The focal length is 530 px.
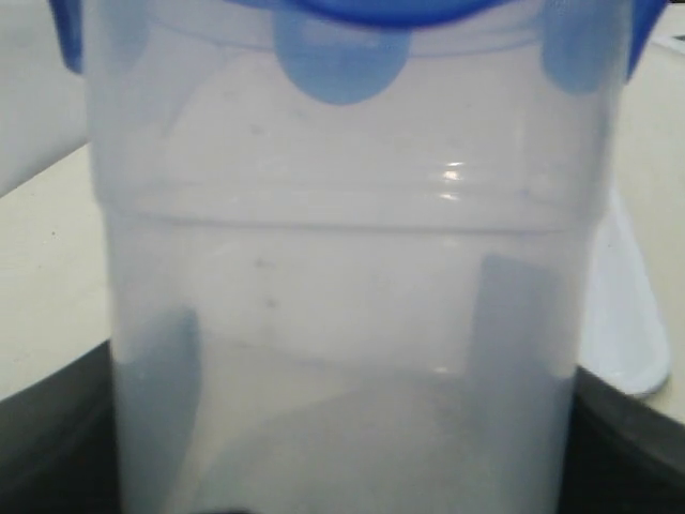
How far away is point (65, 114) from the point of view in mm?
499

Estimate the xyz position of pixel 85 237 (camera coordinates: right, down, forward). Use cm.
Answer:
(-17.1, 0.2, 35.5)

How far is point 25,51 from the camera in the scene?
45.4 cm

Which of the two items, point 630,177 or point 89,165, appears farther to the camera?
point 89,165

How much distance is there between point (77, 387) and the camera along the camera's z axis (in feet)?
0.255

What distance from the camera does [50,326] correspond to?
0.282 metres

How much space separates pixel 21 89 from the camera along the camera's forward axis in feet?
1.489

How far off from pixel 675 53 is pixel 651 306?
383 millimetres

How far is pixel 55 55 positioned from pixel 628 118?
48.8 cm

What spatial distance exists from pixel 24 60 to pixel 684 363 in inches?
20.22

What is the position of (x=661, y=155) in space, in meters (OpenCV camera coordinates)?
(0.212, -0.051, 0.352)

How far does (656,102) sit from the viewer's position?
0.420m

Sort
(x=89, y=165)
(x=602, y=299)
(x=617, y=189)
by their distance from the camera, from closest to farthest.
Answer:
1. (x=602, y=299)
2. (x=617, y=189)
3. (x=89, y=165)

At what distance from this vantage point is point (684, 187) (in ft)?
1.041

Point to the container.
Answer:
[343, 311]

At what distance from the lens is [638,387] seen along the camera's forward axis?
202 millimetres

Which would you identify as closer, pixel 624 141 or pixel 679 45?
pixel 624 141
